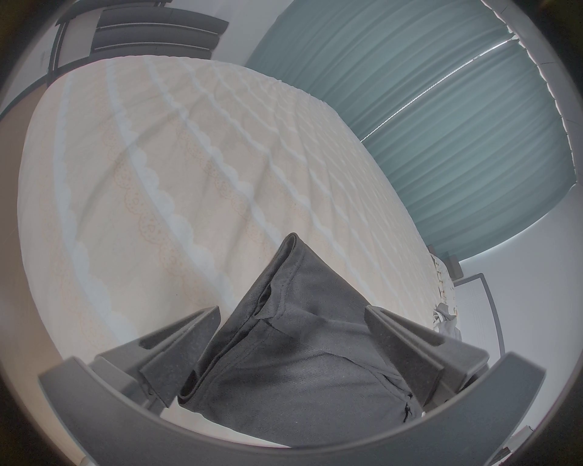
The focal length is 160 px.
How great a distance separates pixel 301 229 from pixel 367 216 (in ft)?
0.795

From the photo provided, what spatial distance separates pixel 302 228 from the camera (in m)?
0.197

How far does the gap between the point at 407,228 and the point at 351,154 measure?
1.627ft

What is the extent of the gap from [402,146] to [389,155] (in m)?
0.145

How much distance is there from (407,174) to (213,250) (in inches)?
65.90

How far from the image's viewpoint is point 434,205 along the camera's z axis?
1.196 meters

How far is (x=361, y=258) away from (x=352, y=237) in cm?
4.2

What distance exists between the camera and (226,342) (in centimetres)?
9.7

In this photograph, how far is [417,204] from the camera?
128.7 centimetres

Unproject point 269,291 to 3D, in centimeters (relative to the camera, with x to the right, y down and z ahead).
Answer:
(-2.0, 5.3, 13.8)

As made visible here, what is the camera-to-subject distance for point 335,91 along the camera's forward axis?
1122mm

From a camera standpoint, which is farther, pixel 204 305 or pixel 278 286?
pixel 278 286

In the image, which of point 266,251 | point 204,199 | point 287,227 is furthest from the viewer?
point 287,227

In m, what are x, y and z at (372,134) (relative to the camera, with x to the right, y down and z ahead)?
(0.733, -0.896, 1.189)

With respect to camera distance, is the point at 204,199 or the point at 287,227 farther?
the point at 287,227

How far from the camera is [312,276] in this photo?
168 millimetres

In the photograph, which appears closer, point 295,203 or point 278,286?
point 278,286

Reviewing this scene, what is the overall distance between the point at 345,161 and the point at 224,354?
0.516 meters

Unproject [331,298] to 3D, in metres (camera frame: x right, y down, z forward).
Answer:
(0.045, 0.074, 0.168)

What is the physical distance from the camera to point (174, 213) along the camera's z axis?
0.108 meters

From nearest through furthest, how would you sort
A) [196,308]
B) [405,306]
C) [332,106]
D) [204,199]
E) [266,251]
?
[196,308]
[204,199]
[266,251]
[405,306]
[332,106]

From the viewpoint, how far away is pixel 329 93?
1.161 meters

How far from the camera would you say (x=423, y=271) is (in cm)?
62.3
